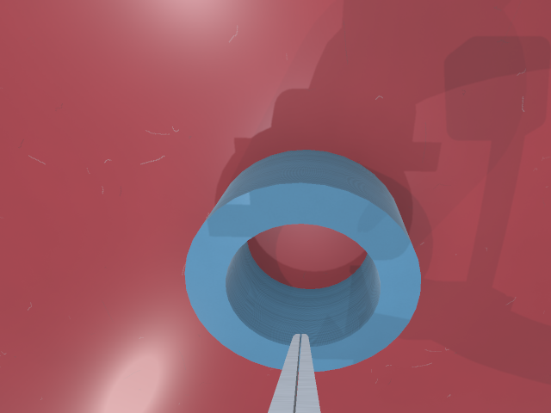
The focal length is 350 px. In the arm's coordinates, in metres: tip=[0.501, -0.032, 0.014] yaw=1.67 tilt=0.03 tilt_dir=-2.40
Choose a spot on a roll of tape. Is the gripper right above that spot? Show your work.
Roll of tape: pixel (284, 310)
Where the gripper would land: (309, 246)
Error right in the image ≈ -0.014 m
Error up in the image ≈ -0.031 m
Image right, in the arm's axes = (cos(yaw), sin(yaw)) = (cos(1.67), sin(1.67)) = (-0.099, 0.995)
Image up, in the arm's axes = (-sin(yaw), cos(yaw)) = (-0.995, -0.099)
Move = error right × image right + error up × image up = -0.014 × (-0.099, 0.995) + (-0.031) × (-0.995, -0.099) = (0.032, -0.011) m
New position = tip + move = (0.501, -0.032) + (0.032, -0.011) = (0.533, -0.043) m
Length of the move = √(0.032² + (-0.011)²) = 0.034 m
Lined up (within 0.02 m)? 0.034 ≥ 0.02, so no
